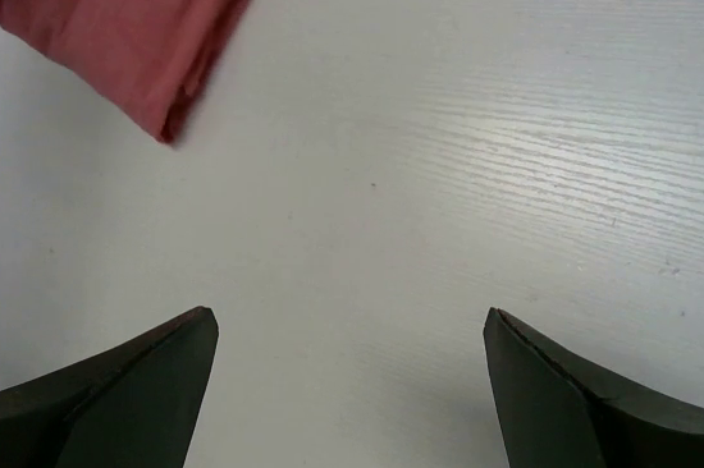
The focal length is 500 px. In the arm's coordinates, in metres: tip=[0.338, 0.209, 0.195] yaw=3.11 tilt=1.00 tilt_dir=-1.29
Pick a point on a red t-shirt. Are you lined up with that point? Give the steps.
Red t-shirt: at (114, 15)
Spot straight below the gripper: (486, 304)
Offset right in the picture: about -0.296 m
Offset up in the picture: about 0.232 m
Picture right, in the arm's axes = (cos(yaw), sin(yaw)) = (cos(3.11), sin(3.11)) = (-1.000, 0.032)
Picture up, in the arm's axes = (-sin(yaw), cos(yaw)) = (-0.032, -1.000)
Move = offset right * picture right + offset up * picture up = -0.296 * (-1.000, 0.032) + 0.232 * (-0.032, -1.000) = (0.289, -0.241) m
Goal = tip + move = (0.338, 0.209) + (0.289, -0.241) = (0.627, -0.032) m
Distance to move = sqrt(0.289^2 + (-0.241)^2) = 0.376 m
Lined up (within 0.02 m)? 0.376 >= 0.02, so no
